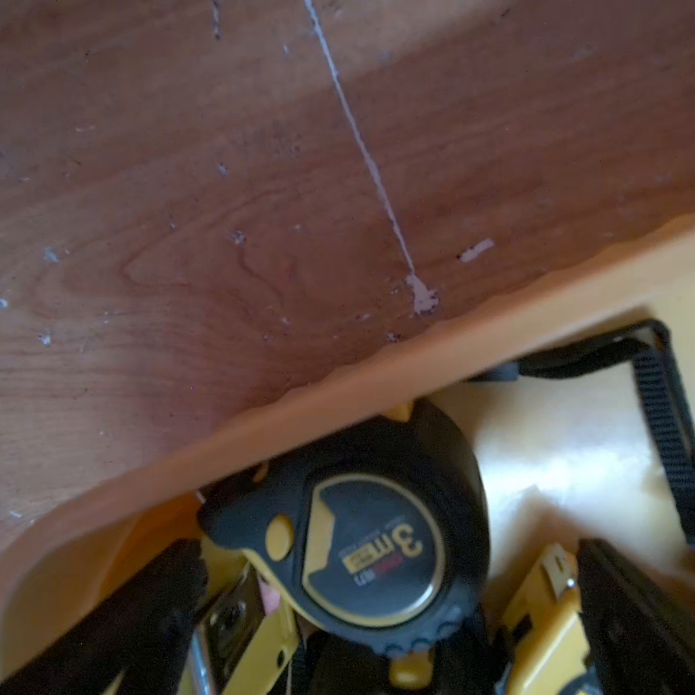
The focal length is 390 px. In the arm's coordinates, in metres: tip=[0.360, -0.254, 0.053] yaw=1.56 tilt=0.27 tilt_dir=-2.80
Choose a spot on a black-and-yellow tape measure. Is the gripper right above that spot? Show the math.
Black-and-yellow tape measure: at (379, 540)
Where the gripper would land: (379, 559)
Gap right in the image: about 0.000 m
Gap up in the image: about 0.008 m
Image right, in the arm's axes = (cos(yaw), sin(yaw)) = (cos(1.56), sin(1.56)) = (0.011, 1.000)
Image up, in the arm's axes = (-sin(yaw), cos(yaw)) = (-1.000, 0.011)
Move = gap right * image right + gap up * image up = 0.000 * (0.011, 1.000) + 0.008 * (-1.000, 0.011) = (-0.008, 0.000) m
Goal = tip + move = (0.360, -0.254) + (-0.008, 0.000) = (0.352, -0.254) m
Length of the move = sqrt((-0.008)^2 + 0.000^2) = 0.008 m
Lined up (within 0.02 m)? 0.008 < 0.02, so yes
